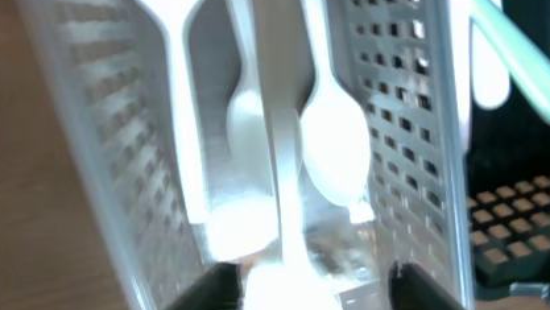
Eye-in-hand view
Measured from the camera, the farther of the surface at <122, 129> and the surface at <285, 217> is the surface at <285, 217>.
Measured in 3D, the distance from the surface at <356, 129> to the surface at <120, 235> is 131 millimeters.
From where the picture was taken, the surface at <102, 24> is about 172 millimeters away.
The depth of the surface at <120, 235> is 151 millimeters.
